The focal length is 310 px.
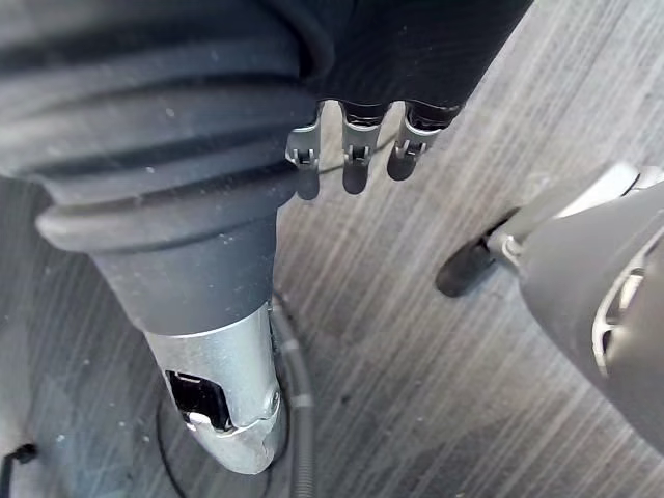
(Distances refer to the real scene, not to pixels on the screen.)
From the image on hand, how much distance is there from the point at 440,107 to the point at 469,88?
0.40 inches

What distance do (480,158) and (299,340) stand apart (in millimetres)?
490

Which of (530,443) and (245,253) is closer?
(245,253)

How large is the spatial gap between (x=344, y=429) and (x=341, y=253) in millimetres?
352

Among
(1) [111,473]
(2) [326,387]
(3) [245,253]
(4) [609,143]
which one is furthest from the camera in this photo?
(1) [111,473]

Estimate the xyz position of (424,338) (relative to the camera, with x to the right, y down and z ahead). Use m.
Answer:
(0.187, 0.138, 0.574)

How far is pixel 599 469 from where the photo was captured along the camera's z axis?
48.0 cm

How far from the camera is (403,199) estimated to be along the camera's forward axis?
1.928 ft

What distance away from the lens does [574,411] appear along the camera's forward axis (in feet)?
1.618

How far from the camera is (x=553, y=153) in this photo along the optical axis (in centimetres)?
50.1

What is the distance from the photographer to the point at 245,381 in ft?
0.196

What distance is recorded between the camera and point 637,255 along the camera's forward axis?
14.6 centimetres

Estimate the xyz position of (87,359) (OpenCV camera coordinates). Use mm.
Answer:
(-671, 275, 897)

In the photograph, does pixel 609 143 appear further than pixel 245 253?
Yes

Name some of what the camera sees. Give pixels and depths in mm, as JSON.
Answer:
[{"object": "floor", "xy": [414, 341], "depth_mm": 581}]

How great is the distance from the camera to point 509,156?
1.717 feet

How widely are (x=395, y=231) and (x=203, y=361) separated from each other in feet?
1.859

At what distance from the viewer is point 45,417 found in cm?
97.3
